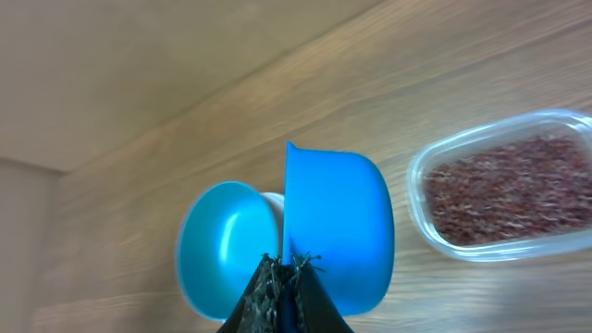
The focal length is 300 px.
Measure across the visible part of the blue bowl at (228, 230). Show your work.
True size ≈ 16.1 cm
Opposite edges: (183, 295), (261, 196)
Size in the image = √((261 - 183)² + (295 - 196)²) = 126 px
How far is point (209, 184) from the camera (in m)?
0.563
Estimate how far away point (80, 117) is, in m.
0.655
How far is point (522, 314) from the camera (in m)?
0.286
